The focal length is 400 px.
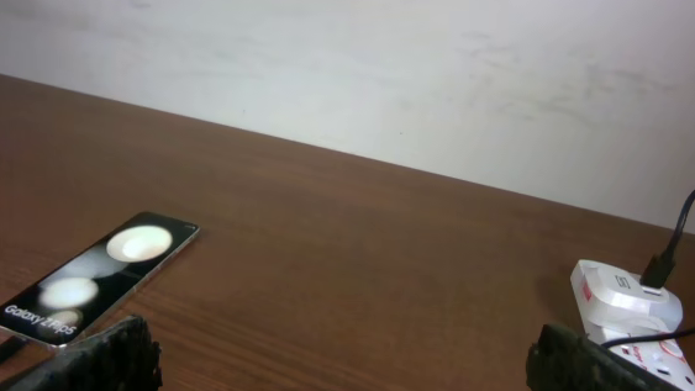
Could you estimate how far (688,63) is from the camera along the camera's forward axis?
479mm

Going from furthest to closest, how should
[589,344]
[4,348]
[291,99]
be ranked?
[291,99] > [4,348] > [589,344]

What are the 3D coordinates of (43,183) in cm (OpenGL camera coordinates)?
(-35.3, 1.4, -46.1)

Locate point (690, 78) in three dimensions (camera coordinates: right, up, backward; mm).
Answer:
(419, 143, -484)

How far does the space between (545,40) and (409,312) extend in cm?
39.4

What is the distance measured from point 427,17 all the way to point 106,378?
0.56 meters

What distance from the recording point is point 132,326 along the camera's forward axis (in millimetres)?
88

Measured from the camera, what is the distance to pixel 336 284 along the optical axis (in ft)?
1.22

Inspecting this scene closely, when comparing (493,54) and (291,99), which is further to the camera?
(291,99)

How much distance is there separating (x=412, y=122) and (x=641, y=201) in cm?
34.0

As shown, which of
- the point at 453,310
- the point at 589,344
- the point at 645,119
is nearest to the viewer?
the point at 589,344

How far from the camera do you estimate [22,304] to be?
0.30m

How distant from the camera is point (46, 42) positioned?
72.2cm

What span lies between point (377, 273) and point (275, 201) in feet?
0.55

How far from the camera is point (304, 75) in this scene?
61.7 cm

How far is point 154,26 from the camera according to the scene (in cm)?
65.0

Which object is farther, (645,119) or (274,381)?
(645,119)

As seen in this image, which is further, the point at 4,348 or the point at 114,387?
the point at 4,348

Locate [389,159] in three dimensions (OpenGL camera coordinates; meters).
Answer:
(0.067, 0.057, -0.638)

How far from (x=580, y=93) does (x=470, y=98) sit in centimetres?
13.9

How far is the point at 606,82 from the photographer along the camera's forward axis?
1.675 feet

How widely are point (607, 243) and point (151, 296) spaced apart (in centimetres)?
52.4

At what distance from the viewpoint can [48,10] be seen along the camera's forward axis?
693 mm
